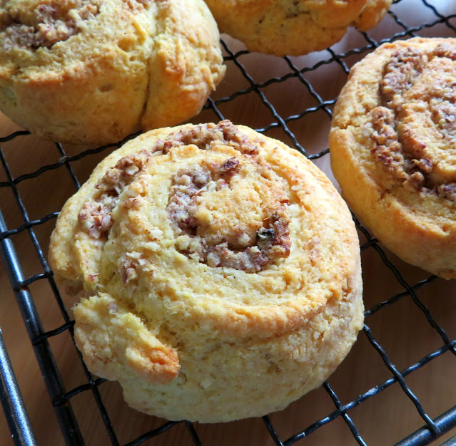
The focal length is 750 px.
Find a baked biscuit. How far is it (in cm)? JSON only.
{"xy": [210, 273], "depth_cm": 17.3}
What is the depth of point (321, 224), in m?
0.184
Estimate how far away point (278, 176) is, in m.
0.192
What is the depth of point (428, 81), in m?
0.215
